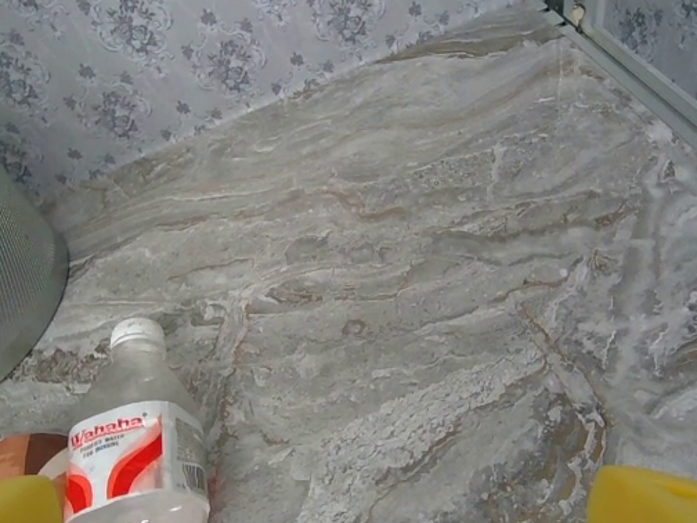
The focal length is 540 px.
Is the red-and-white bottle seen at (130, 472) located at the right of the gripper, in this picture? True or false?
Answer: False.
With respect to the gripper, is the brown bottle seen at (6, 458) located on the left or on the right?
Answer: Left.
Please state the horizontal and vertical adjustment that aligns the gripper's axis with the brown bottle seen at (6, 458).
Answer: Left by 6.1 inches / down by 4.6 inches.
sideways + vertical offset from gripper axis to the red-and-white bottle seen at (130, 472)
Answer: Left by 3.4 inches / down by 4.2 inches.
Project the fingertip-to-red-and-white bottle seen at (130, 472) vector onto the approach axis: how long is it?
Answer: Around 4.6 inches.
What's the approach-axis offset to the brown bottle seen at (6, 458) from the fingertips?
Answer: Around 5.4 inches.
